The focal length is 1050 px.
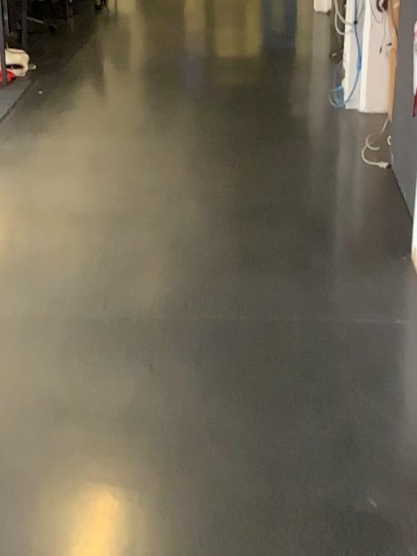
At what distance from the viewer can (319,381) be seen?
3.12 metres

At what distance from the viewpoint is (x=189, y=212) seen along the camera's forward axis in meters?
4.37

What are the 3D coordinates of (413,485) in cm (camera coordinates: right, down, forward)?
(50, 51, 266)

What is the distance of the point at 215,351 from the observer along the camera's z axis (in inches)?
129

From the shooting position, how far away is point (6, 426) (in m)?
2.88

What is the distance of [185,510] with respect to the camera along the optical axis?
255cm

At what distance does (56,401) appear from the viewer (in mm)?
3006

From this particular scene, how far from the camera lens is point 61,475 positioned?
2.67 meters

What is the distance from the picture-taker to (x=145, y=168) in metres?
4.89

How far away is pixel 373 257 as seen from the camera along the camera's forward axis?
13.0 ft
